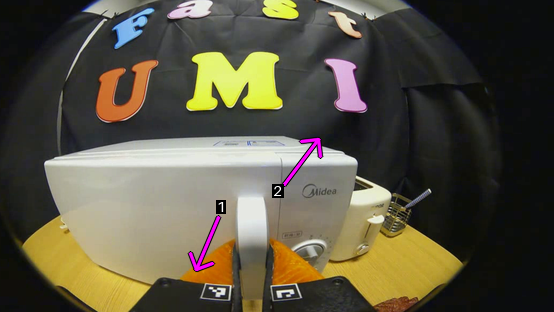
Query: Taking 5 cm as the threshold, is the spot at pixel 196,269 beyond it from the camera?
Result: yes
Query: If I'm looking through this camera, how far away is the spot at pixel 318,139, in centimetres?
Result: 62.2 cm
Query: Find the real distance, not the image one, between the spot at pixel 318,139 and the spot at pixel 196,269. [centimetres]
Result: 60.3 cm
